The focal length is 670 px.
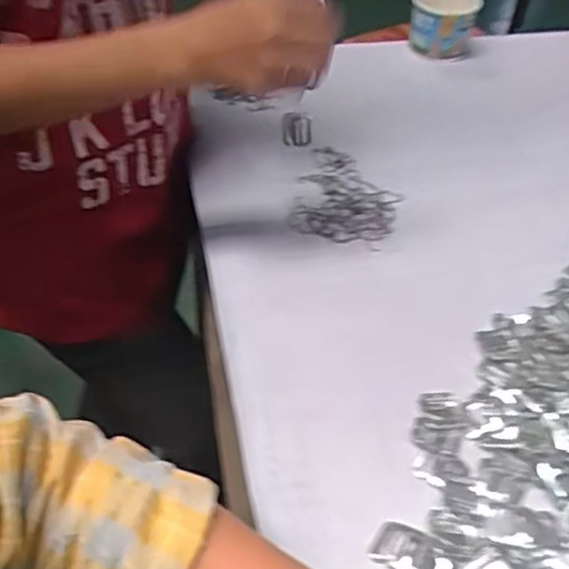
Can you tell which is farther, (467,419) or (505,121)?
(505,121)

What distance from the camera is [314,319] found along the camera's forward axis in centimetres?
58.1

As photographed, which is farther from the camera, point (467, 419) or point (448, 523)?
point (467, 419)

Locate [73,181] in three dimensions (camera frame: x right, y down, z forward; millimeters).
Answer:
(-195, -95, 617)

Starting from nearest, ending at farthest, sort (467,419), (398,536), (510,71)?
(398,536) → (467,419) → (510,71)

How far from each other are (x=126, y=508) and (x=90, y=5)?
0.413m

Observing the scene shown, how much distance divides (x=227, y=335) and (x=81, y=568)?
279 mm

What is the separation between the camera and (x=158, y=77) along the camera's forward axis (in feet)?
1.648

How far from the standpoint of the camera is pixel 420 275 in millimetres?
624

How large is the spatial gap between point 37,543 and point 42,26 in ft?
1.257

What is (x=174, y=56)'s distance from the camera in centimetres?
49.4

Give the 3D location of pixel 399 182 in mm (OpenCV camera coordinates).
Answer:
(127, -114, 752)

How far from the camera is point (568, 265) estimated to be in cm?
65.6

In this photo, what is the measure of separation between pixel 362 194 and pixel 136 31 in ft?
1.045

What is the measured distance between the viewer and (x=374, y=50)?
0.969 metres

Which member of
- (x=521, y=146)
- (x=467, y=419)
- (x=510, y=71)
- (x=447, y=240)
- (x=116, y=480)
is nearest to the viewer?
(x=116, y=480)

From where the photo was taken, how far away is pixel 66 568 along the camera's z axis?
0.310m

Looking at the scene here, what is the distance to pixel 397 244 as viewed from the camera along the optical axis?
2.179ft

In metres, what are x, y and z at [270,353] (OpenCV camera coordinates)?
(-0.012, 0.057, 0.555)

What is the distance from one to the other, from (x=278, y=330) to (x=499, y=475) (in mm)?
205

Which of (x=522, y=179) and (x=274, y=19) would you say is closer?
(x=274, y=19)

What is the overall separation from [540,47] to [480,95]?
0.596ft

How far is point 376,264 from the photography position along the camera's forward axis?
0.640m
